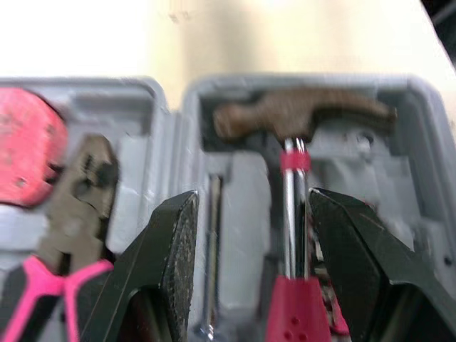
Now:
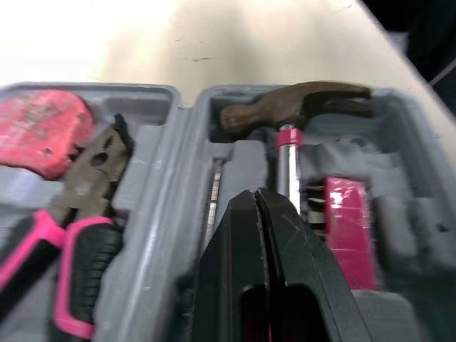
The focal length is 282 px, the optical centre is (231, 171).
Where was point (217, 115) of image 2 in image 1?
[209, 114]
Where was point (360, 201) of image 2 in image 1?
hidden
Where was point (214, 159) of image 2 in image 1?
[211, 176]
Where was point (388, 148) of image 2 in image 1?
[398, 149]
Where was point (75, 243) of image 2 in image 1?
[76, 301]
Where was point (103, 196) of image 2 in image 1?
[95, 235]
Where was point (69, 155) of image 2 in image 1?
[46, 180]
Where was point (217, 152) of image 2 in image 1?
[213, 167]
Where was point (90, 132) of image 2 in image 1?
[63, 143]
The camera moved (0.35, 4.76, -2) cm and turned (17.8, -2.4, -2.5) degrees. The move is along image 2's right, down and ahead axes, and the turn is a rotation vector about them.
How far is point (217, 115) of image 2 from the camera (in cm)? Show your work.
In image 1: (209, 114)
Lens distortion: small
Corrected for the turn = (209, 114) rotated by (-17.8, 2.4, 2.5) degrees = (222, 202)
Parallax in y = 202 - 115 = 87 px
Pixels from centre = 202 - 171 = 31 px
Depth = (focal length * move down - pixels from centre * move ahead) / parallax = (282 * 4.76 - 31 * (-2)) / 87 = (1342.32 - (-62)) / 87 = 1404.32 / 87 = 16.1 cm
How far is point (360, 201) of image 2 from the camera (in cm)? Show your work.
In image 1: hidden, so can't triangulate
Depth ≈ 11.9 cm
